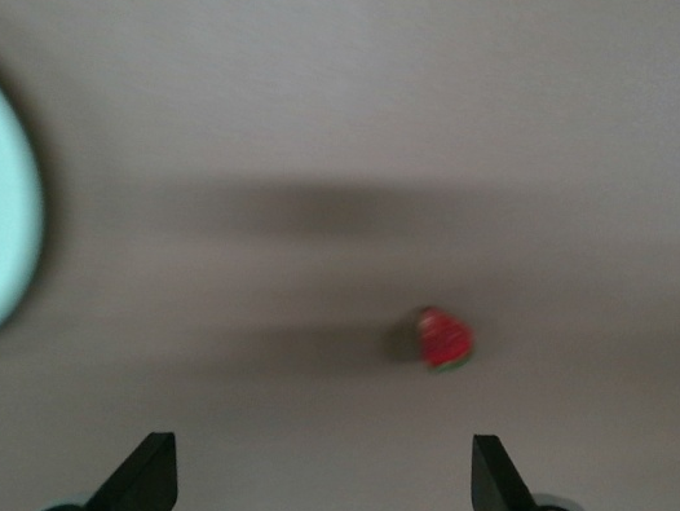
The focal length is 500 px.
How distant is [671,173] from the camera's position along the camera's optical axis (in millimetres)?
291

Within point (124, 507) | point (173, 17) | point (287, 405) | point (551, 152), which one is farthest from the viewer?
point (287, 405)

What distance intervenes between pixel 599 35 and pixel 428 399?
235 millimetres

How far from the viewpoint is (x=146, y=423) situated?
12.16 inches

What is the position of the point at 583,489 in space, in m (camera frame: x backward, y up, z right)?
(-0.348, -0.167, 0.174)

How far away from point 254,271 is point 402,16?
0.160 metres

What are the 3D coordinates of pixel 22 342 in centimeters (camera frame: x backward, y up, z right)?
(-29.0, -4.9, -18.1)

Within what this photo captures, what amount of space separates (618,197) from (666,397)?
0.149 m

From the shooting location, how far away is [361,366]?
0.310m

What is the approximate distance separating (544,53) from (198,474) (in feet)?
1.066

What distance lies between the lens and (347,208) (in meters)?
0.284

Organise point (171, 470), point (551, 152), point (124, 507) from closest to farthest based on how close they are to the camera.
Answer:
1. point (124, 507)
2. point (171, 470)
3. point (551, 152)

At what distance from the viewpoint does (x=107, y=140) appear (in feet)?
0.872

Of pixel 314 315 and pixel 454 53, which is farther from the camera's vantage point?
pixel 314 315

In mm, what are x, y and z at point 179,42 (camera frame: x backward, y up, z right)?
(-256, 108, -82)

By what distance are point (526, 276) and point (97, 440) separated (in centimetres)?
28.1

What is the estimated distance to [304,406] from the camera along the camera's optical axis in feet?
1.030

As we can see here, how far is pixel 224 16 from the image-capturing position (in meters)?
0.254

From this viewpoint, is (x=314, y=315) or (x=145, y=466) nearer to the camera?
(x=145, y=466)

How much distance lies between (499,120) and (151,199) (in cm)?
19.7

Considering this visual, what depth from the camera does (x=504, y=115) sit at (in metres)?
0.276

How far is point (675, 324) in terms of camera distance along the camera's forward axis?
31.8 cm

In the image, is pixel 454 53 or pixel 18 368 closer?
pixel 454 53
